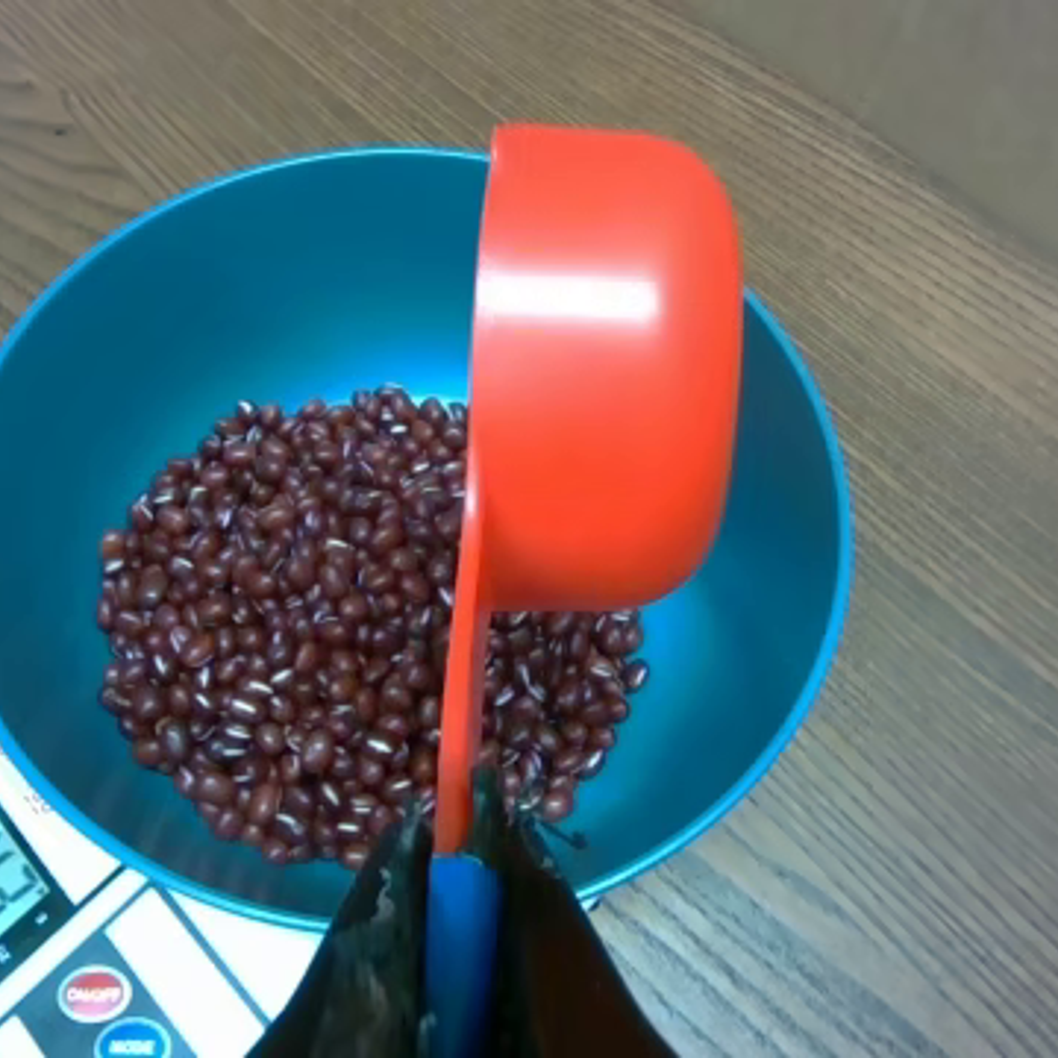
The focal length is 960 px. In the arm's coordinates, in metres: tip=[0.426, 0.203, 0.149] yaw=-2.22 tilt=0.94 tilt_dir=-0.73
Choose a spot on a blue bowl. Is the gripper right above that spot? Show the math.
Blue bowl: pixel (277, 292)
Where the gripper would land: (423, 977)
Error right in the image ≈ -0.045 m
Error up in the image ≈ 0.148 m
Image right, in the arm's axes = (cos(yaw), sin(yaw)) = (cos(-2.22), sin(-2.22)) = (-0.605, -0.797)
Image up, in the arm's axes = (-sin(yaw), cos(yaw)) = (0.797, -0.605)
Move = error right * image right + error up * image up = -0.045 * (-0.605, -0.797) + 0.148 * (0.797, -0.605) = (0.145, -0.054) m
Target = tip + move = (0.426, 0.203) + (0.145, -0.054) = (0.571, 0.149) m
Distance to move = sqrt(0.145^2 + (-0.054)^2) = 0.155 m
Lined up (within 0.02 m)? 0.155 >= 0.02, so no
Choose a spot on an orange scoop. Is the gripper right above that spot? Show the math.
Orange scoop: pixel (609, 292)
Where the gripper would land: (423, 977)
Error right in the image ≈ 0.009 m
Error up in the image ≈ 0.054 m
Image right, in the arm's axes = (cos(yaw), sin(yaw)) = (cos(-2.22), sin(-2.22)) = (-0.605, -0.797)
Image up, in the arm's axes = (-sin(yaw), cos(yaw)) = (0.797, -0.605)
Move = error right * image right + error up * image up = 0.009 * (-0.605, -0.797) + 0.054 * (0.797, -0.605) = (0.038, -0.040) m
Target = tip + move = (0.426, 0.203) + (0.038, -0.040) = (0.464, 0.163) m
Distance to move = sqrt(0.038^2 + (-0.040)^2) = 0.055 m
Lined up (within 0.02 m)? 0.055 >= 0.02, so no
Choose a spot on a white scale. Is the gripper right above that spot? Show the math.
White scale: pixel (16, 950)
Where the gripper would land: (423, 977)
Error right in the image ≈ -0.092 m
Error up in the image ≈ 0.003 m
Image right, in the arm's axes = (cos(yaw), sin(yaw)) = (cos(-2.22), sin(-2.22)) = (-0.605, -0.797)
Image up, in the arm's axes = (-sin(yaw), cos(yaw)) = (0.797, -0.605)
Move = error right * image right + error up * image up = -0.092 * (-0.605, -0.797) + 0.003 * (0.797, -0.605) = (0.058, 0.072) m
Target = tip + move = (0.426, 0.203) + (0.058, 0.072) = (0.484, 0.275) m
Distance to move = sqrt(0.058^2 + 0.072^2) = 0.092 m
Lined up (within 0.02 m)? 0.092 >= 0.02, so no
